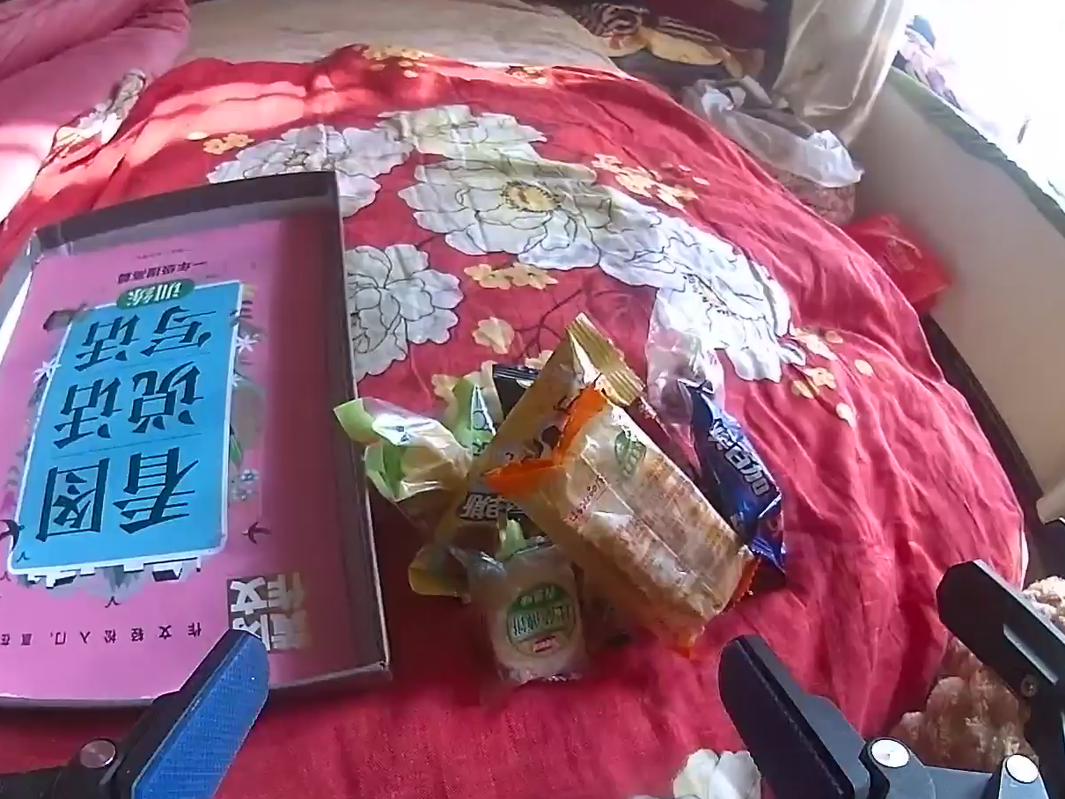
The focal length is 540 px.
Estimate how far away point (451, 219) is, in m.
0.329
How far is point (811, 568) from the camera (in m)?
0.213
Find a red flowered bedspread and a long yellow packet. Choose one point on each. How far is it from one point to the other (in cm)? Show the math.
Red flowered bedspread: pixel (511, 201), depth: about 34.5 cm
Long yellow packet: pixel (609, 499), depth: about 16.3 cm
Difference across the image: about 20.3 cm
Depth difference = 34.5 - 16.3 = 18.2 cm
Distance = sqrt(difference across the image^2 + depth difference^2) = sqrt(20.3^2 + 18.2^2) = 27.3 cm
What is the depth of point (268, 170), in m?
0.363
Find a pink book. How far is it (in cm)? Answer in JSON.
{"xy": [145, 479], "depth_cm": 20.9}
